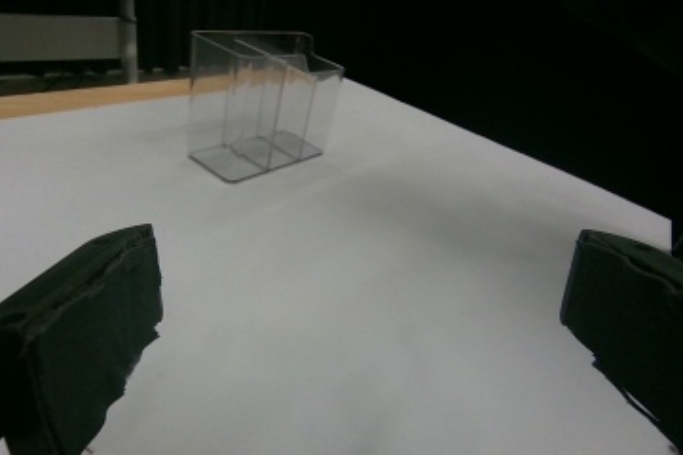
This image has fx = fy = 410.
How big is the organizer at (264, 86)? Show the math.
Physical size ≈ 12.3 cm
Edge pixels: (263, 170), (267, 32)
Apparent size = √((267 - 263)² + (170 - 32)²) = 138 px
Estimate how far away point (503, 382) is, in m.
0.23
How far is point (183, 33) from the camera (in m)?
2.32
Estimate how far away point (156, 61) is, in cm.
231.2
